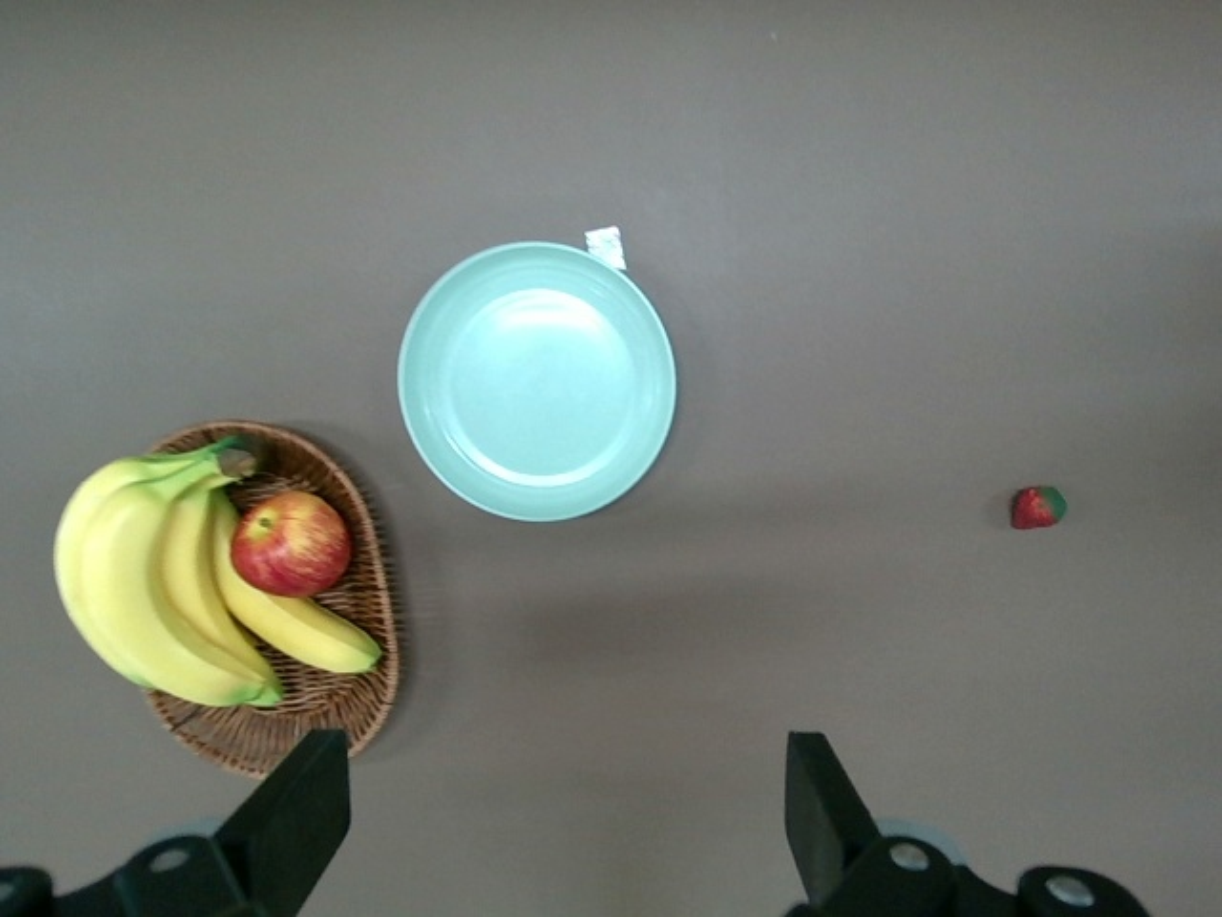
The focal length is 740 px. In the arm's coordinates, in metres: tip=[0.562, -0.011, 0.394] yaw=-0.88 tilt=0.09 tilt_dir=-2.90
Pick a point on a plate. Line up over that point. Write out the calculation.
Plate: at (537, 362)
Spot straight below the gripper: (624, 462)
Error right in the picture ≈ -0.063 m
Error up in the picture ≈ 0.074 m
Picture right, in the arm's axes = (cos(yaw), sin(yaw)) = (cos(-0.88), sin(-0.88)) = (0.637, -0.771)
Picture up, in the arm's axes = (-sin(yaw), cos(yaw)) = (0.771, 0.637)
Move = error right · picture right + error up · picture up = -0.063 · (0.637, -0.771) + 0.074 · (0.771, 0.637) = (0.017, 0.096) m
Target = tip + move = (0.562, -0.011) + (0.017, 0.096) = (0.579, 0.085) m
Length of the move = √(0.017² + 0.096²) = 0.097 m
Lined up already (within 0.02 m)? 0.097 ≥ 0.02, so no
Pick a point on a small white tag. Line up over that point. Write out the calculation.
Small white tag: at (604, 243)
Spot straight below the gripper: (624, 462)
Error right in the picture ≈ -0.014 m
Error up in the picture ≈ 0.158 m
Picture right, in the arm's axes = (cos(yaw), sin(yaw)) = (cos(-0.88), sin(-0.88)) = (0.637, -0.771)
Picture up, in the arm's axes = (-sin(yaw), cos(yaw)) = (0.771, 0.637)
Move = error right · picture right + error up · picture up = -0.014 · (0.637, -0.771) + 0.158 · (0.771, 0.637) = (0.113, 0.111) m
Target = tip + move = (0.562, -0.011) + (0.113, 0.111) = (0.675, 0.100) m
Length of the move = √(0.113² + 0.111²) = 0.158 m
Lined up already (within 0.02 m)? 0.158 ≥ 0.02, so no
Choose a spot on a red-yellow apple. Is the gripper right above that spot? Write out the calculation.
Red-yellow apple: at (291, 543)
Spot straight below the gripper: (624, 462)
Error right in the picture ≈ -0.227 m
Error up in the picture ≈ -0.044 m
Picture right, in the arm's axes = (cos(yaw), sin(yaw)) = (cos(-0.88), sin(-0.88)) = (0.637, -0.771)
Picture up, in the arm's axes = (-sin(yaw), cos(yaw)) = (0.771, 0.637)
Move = error right · picture right + error up · picture up = -0.227 · (0.637, -0.771) + (-0.044) · (0.771, 0.637) = (-0.179, 0.147) m
Target = tip + move = (0.562, -0.011) + (-0.179, 0.147) = (0.383, 0.136) m
Length of the move = √((-0.179)² + 0.147²) = 0.232 m
Lined up (within 0.02 m)? 0.232 ≥ 0.02, so no
